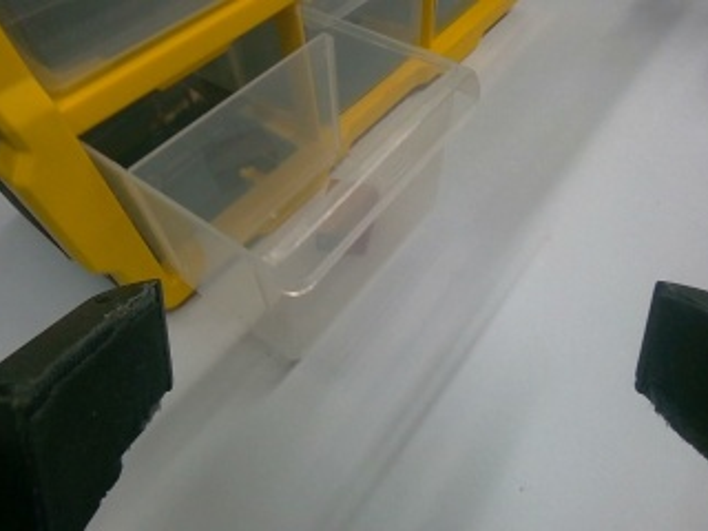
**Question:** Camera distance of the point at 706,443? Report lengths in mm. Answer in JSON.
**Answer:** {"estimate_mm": 76}

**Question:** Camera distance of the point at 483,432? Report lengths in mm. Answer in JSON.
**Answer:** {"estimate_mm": 208}

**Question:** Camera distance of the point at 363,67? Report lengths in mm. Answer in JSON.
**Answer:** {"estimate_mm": 220}

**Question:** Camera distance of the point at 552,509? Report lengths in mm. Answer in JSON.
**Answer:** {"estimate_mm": 189}

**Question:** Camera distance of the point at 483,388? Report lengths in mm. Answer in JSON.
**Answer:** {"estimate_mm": 220}

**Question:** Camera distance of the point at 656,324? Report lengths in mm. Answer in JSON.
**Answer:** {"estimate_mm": 84}

